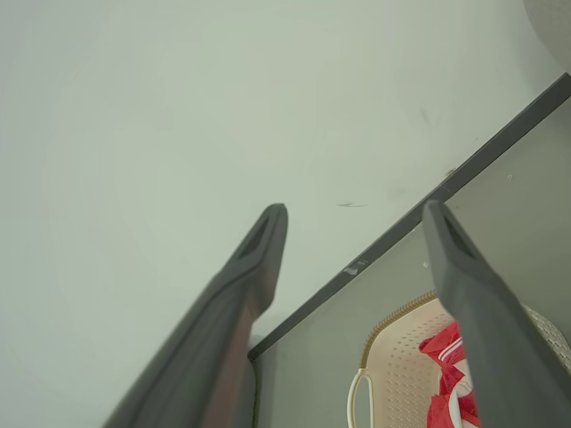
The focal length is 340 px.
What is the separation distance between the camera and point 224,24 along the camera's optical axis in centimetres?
48.5

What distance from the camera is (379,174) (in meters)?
0.666

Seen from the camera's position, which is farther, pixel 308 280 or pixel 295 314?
pixel 295 314

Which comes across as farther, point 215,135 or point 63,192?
point 63,192

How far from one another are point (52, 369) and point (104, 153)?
48.49 inches

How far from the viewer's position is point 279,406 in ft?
3.393

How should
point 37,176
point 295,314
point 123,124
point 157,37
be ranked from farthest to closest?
1. point 295,314
2. point 37,176
3. point 123,124
4. point 157,37

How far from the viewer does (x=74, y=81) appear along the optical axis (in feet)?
1.865

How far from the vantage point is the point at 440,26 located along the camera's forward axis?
0.455 meters

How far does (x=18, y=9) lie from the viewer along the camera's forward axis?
0.489m

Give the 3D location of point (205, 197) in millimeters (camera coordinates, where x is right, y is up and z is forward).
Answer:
(-162, 34, 746)

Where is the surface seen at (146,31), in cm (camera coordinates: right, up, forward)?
(-19.3, 25.7, 50.3)

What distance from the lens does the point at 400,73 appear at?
1.680ft

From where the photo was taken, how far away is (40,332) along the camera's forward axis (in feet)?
4.108

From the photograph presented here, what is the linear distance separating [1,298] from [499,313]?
1.343 metres

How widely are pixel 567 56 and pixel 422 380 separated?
19.89 inches

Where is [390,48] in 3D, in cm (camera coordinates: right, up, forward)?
(15.6, 24.7, 48.6)

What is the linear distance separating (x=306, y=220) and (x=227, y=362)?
2.341ft

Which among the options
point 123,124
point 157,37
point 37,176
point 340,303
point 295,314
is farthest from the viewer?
point 295,314

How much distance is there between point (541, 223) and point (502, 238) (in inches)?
2.73

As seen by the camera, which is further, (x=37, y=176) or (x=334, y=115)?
(x=37, y=176)

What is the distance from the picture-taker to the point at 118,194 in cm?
75.5

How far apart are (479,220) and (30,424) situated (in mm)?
1894
